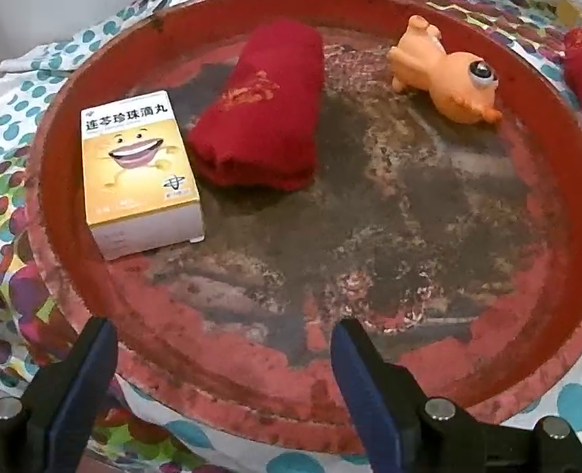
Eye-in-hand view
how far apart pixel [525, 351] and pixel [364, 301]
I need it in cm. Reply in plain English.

They're about 8.1 cm apart.

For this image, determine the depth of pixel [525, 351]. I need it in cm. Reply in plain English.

Around 16.6 cm.

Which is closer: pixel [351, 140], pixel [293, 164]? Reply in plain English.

Pixel [293, 164] is in front.

